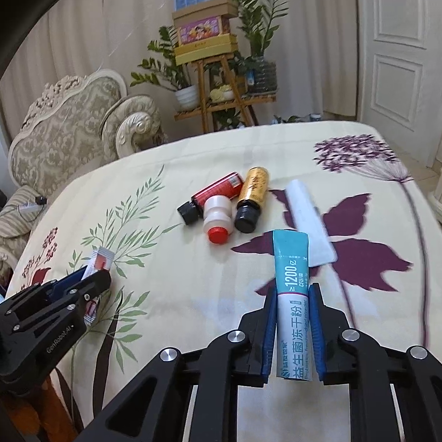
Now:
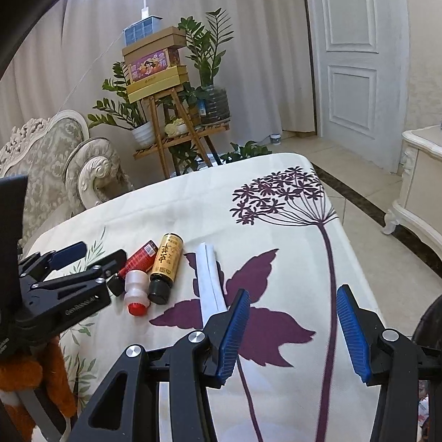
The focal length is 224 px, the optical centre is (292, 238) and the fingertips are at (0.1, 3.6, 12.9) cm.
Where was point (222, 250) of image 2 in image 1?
[313, 189]
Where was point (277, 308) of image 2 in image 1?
[377, 241]
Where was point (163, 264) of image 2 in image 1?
[255, 192]
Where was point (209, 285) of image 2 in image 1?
[309, 215]
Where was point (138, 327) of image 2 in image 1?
[215, 256]
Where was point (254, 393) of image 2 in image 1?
[361, 318]
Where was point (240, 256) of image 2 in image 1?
[331, 197]
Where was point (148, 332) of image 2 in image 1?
[229, 260]
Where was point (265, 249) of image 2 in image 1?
[357, 192]
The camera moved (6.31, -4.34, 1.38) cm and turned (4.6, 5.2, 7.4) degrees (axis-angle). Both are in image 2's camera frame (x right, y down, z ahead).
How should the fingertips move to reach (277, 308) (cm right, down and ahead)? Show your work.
Match in image 1: (377, 241)
Lens distortion: small
With the camera's turn undone = (377, 241) rotated by (-4.6, -5.2, -7.4) degrees = (356, 249)
Parallax in x = 356 - 277 = 79 px
Pixels from centre = 356 - 292 = 64 px
Depth = (focal length * move right - pixels from centre * move ahead) / parallax = (224 * 6.31 - 64 * 1.38) / 79 = (1413.44 - 88.32) / 79 = 1325.12 / 79 = 16.8 cm
Right of the camera ≈ -1.1 cm
Down from the camera ≈ 5.4 cm
From the fingertips = (right, down, depth) - fingertips = (-1.1, 5.4, 16.8) - (0.1, 3.6, 12.9) = (-1.2, 1.8, 3.9) cm
If I closed now, would that point be between the fingertips? no
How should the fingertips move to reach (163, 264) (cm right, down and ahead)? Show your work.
Match in image 1: (255, 192)
Lens distortion: too large to triangulate
Estimated depth ≈ 17.8 cm
Right of the camera ≈ -11.7 cm
Down from the camera ≈ 2.4 cm
From the fingertips = (right, down, depth) - fingertips = (-11.7, 2.4, 17.8) - (0.1, 3.6, 12.9) = (-11.8, -1.2, 4.9) cm
If I closed now, would that point be between the fingertips? no
